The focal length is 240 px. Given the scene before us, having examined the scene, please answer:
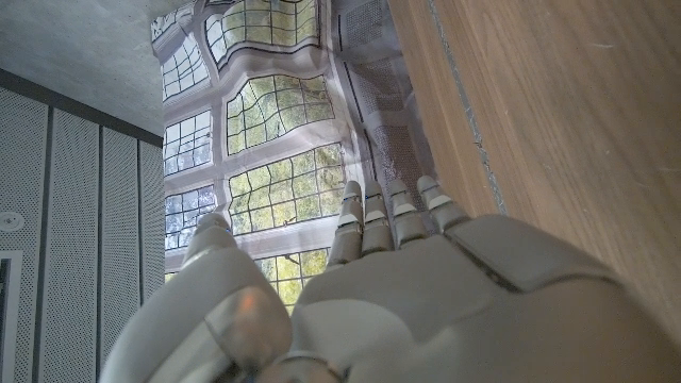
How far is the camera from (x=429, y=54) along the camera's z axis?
42.2 centimetres

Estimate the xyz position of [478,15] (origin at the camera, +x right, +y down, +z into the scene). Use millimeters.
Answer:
(147, -173, 244)

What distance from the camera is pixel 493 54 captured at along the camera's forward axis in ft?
0.77

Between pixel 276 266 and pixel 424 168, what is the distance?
0.42m

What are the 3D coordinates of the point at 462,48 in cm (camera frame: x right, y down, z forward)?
(15.9, -17.2, 29.6)

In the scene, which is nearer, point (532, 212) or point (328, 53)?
point (532, 212)

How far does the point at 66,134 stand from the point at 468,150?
1.71 m

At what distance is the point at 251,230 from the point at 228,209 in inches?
4.01

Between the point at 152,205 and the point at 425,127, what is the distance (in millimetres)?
1650

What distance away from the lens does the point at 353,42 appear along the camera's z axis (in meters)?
0.69

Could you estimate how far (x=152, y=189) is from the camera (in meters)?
1.51

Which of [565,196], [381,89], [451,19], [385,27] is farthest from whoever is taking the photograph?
[385,27]

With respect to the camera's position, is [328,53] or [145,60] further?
[145,60]

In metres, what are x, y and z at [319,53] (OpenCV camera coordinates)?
(-0.046, -0.386, 0.690)

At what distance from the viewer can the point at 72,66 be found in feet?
3.44

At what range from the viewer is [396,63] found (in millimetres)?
646

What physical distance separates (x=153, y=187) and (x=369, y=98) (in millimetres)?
1557

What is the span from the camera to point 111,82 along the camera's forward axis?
115.2 centimetres

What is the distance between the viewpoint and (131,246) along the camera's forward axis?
132.0 cm

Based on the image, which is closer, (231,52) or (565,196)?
(565,196)

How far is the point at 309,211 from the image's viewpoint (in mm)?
568

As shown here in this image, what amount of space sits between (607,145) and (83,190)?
173.6 centimetres

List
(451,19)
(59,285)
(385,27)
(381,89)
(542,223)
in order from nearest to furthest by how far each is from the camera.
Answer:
(542,223)
(451,19)
(381,89)
(385,27)
(59,285)
